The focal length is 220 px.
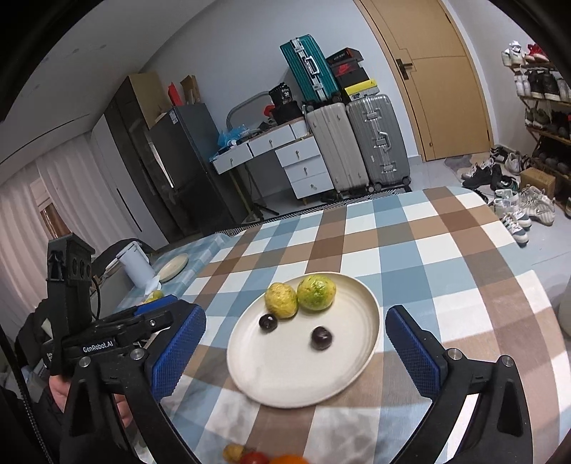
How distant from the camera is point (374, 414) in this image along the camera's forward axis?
151 mm

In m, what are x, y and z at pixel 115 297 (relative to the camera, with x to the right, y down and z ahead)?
(-1.067, 0.298, 0.940)

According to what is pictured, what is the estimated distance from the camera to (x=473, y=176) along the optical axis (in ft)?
3.60

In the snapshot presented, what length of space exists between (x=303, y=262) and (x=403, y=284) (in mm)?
198

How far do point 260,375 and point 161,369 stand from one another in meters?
0.21

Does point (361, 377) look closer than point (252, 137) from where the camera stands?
Yes

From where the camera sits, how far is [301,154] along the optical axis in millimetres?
1666

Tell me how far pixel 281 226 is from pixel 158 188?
2.49 m

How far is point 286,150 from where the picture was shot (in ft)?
5.48

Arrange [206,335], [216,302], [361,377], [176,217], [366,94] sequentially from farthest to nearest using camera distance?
[176,217] → [366,94] → [216,302] → [206,335] → [361,377]

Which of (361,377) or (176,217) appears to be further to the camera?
(176,217)

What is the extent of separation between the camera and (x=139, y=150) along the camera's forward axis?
2003 millimetres

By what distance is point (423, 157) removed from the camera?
182.5 cm

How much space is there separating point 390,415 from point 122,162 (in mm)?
3468

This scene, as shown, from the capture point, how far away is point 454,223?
1.037 feet

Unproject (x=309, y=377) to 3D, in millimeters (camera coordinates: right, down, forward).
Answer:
(16, 144, 212)

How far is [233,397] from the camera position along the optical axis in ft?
0.72

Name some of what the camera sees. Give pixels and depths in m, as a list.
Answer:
- white jug [135, 266]: 0.939 m
- cream plate [285, 378]: 0.221 m
